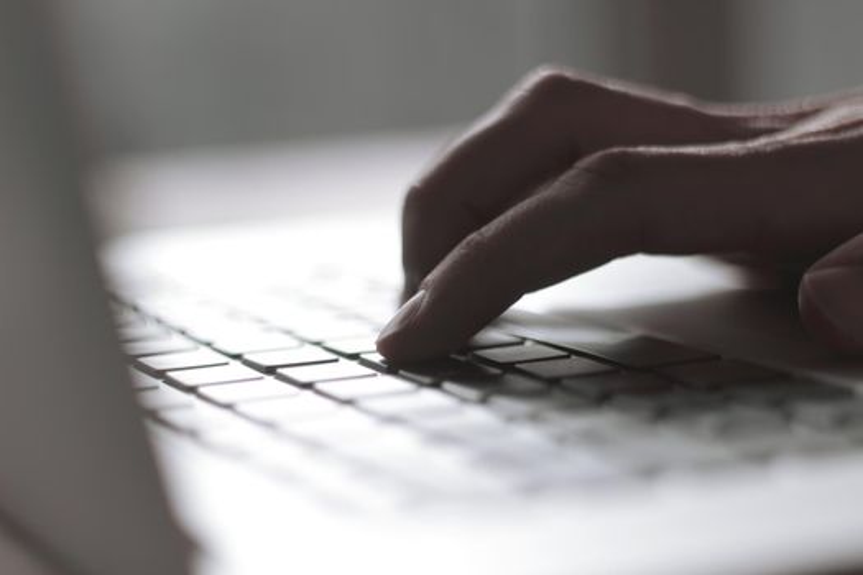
**Please report the distance between the lens and the keyboard key at [640, 350]. Answer in centimeters.**
Around 38.6 cm

